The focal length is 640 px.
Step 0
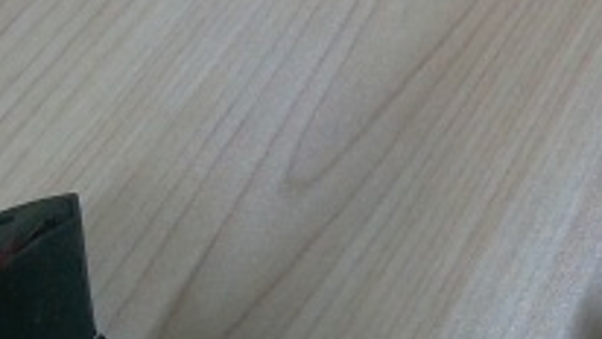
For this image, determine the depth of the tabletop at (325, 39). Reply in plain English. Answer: Its depth is about 13.4 centimeters.
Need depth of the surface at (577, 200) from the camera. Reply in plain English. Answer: The surface at (577, 200) sits about 11.3 centimeters away.
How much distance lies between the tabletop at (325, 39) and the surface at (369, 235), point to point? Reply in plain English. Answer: 4.4 centimeters or so.
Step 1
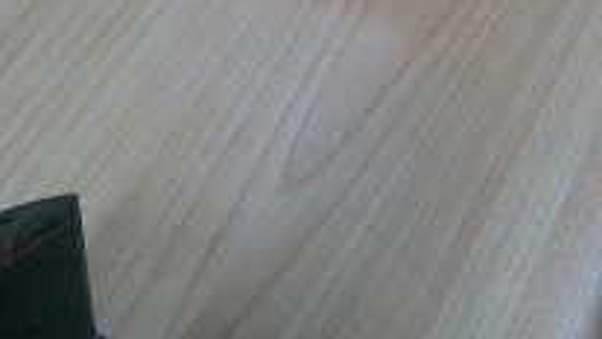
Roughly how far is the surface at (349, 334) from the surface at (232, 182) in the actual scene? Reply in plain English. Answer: Close to 3.8 centimeters.
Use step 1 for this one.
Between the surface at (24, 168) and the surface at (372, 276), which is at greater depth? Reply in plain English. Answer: Looks like the surface at (24, 168).
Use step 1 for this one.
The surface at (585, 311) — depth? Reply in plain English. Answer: About 10.4 centimeters from the camera.
